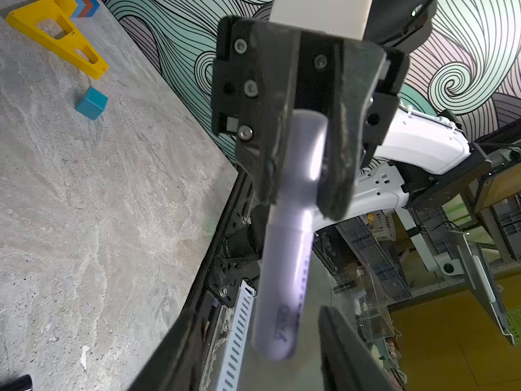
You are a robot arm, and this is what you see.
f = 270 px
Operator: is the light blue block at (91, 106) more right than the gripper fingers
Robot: No.
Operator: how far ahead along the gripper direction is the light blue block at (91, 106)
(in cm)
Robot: Approximately 33.8 cm.
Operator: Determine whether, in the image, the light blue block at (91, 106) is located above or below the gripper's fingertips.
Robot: Above.
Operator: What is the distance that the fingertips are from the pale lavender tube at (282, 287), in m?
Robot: Approximately 0.014 m.
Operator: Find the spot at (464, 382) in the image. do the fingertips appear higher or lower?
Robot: Higher.
